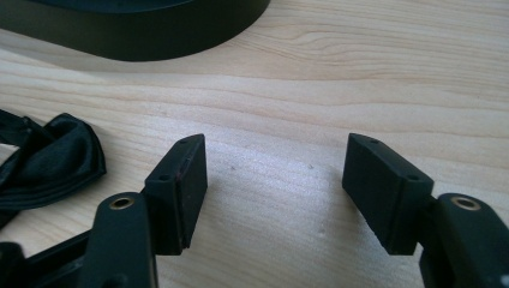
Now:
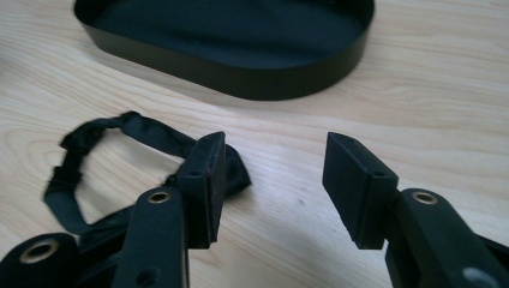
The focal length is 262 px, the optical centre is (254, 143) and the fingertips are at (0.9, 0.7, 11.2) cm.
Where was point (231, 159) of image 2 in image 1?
[79, 137]
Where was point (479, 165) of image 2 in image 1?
[395, 118]
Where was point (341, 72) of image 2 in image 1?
[245, 22]
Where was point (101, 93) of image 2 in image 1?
out of view
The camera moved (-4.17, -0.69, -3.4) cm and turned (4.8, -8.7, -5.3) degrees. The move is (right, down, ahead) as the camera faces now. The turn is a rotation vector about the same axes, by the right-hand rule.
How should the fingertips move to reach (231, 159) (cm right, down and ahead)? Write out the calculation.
In image 1: (79, 137)
Lens distortion: small
Corrected for the turn = (79, 137) rotated by (-4.8, 8.7, 5.3) degrees = (132, 145)
Shift in x = 132 - 231 = -99 px
Pixels from centre = 132 - 254 = -122 px
Depth = (focal length * move right - pixels from centre * move ahead) / shift = (262 * (-4.17) - (-122) * (-3.4)) / (-99) = (-1092.54 - 414.8) / (-99) = -1507.34 / (-99) = 15.2 cm
Right of the camera = (x - centre x) * depth / focal length = (231 - 254) * 15.2 / 262 = -1.3 cm
Down from the camera = (y - centre y) * depth / focal length = (159 - 143) * 15.2 / 262 = 0.9 cm
From the fingertips = (right, down, depth) - fingertips = (-1.3, 0.9, 15.2) - (0.9, 0.7, 11.2) = (-2.2, 0.2, 4.0) cm
If I closed now, would that point be between the fingertips? no
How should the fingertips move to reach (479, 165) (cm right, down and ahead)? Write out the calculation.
In image 1: (395, 118)
Lens distortion: small
Corrected for the turn = (395, 118) rotated by (-4.8, 8.7, 5.3) degrees = (452, 155)
Shift in x = 452 - 479 = -27 px
Pixels from centre = 452 - 254 = 198 px
Depth = (focal length * move right - pixels from centre * move ahead) / shift = (262 * (-4.17) - 198 * (-3.4)) / (-27) = (-1092.54 - (-673.2)) / (-27) = -419.34 / (-27) = 15.5 cm
Right of the camera: about 13.5 cm
Down from the camera: about 1.3 cm
From the fingertips = (right, down, depth) - fingertips = (13.5, 1.3, 15.5) - (0.9, 0.7, 11.2) = (12.6, 0.6, 4.3) cm
If I closed now, would that point be between the fingertips? no
